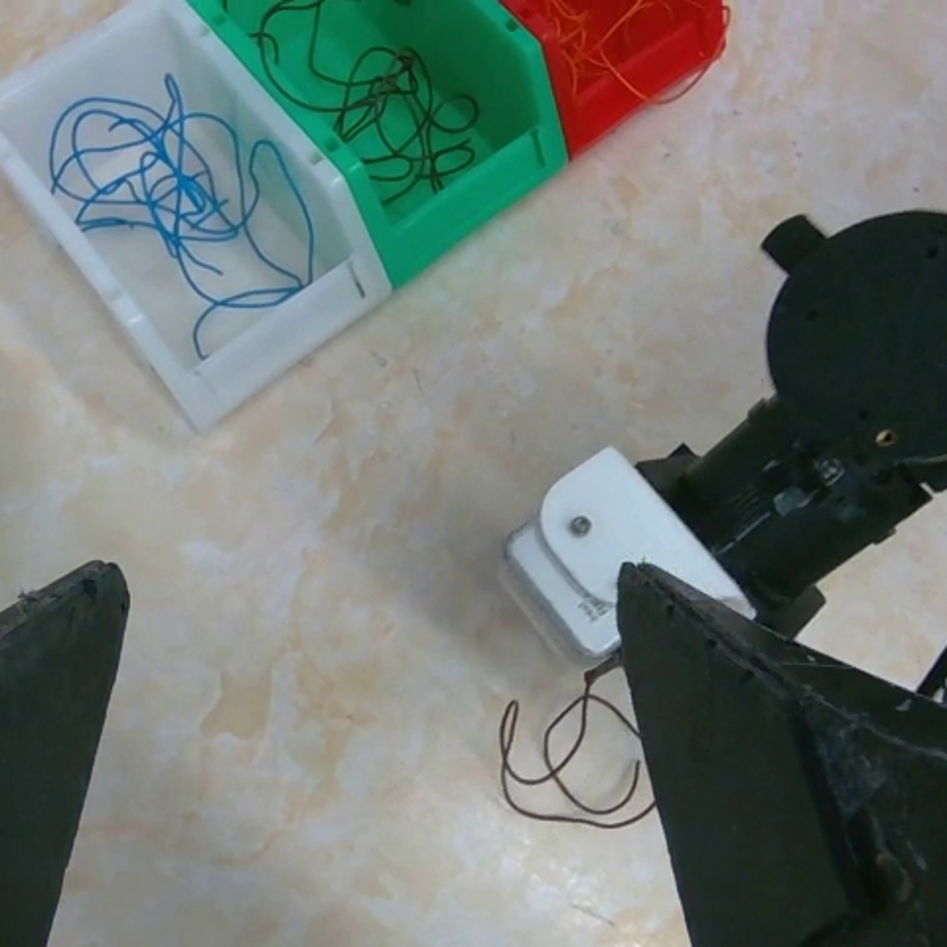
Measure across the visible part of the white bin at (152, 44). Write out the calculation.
Real size: about 11.8 cm
Edges: (84, 271), (287, 117)
Size in the image = sqrt((287 - 84)^2 + (271 - 117)^2) = 255 px
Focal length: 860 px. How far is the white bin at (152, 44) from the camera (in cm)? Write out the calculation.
Distance from the camera = focal length * real size / size in the image = 860 * 11.8 / 255 = 39.8 cm
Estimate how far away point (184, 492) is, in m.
0.430
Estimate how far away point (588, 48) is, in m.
0.446
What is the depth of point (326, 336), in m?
0.424
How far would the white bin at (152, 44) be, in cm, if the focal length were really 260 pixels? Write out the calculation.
Distance from the camera = focal length * real size / size in the image = 260 * 11.8 / 255 = 12.0 cm
